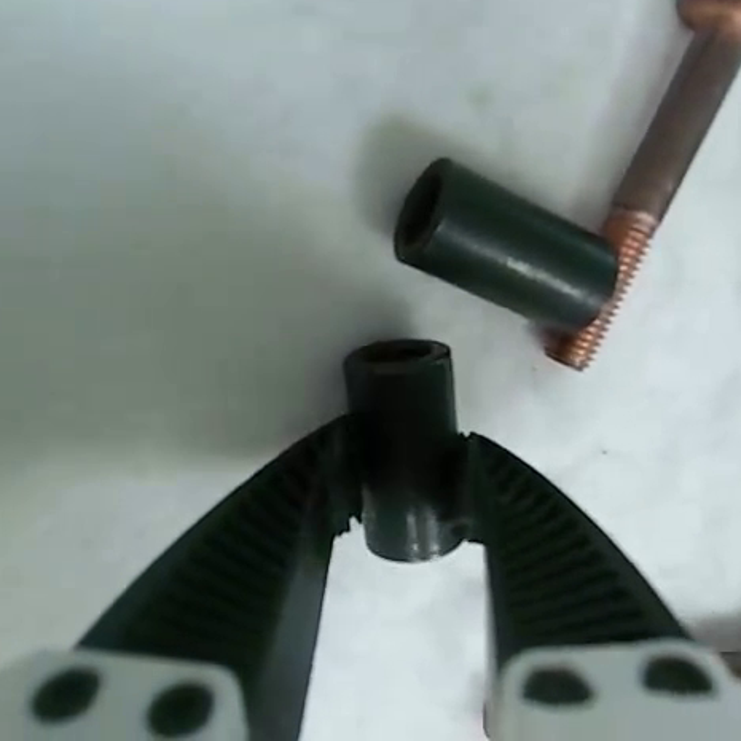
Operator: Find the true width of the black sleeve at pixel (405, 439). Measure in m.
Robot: 0.02
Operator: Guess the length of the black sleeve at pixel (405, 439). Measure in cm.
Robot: 4
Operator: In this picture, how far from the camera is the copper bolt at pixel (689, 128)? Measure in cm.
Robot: 14
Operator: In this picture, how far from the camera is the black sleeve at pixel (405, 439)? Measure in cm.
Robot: 12
